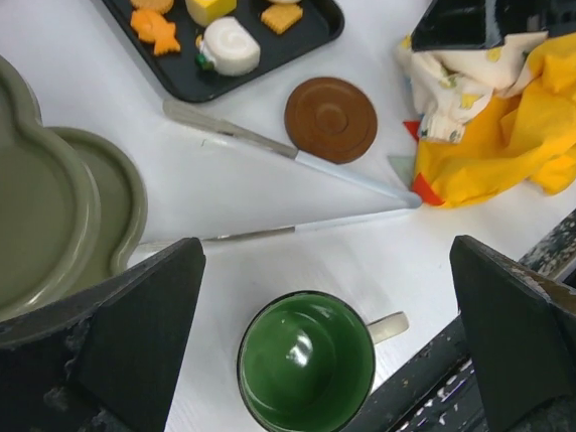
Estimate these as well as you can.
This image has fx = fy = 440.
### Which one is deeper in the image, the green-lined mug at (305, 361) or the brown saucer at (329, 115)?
The brown saucer.

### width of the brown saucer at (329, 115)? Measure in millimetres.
Around 107 millimetres.

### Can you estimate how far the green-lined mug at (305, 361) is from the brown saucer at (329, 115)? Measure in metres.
Around 0.267 metres.

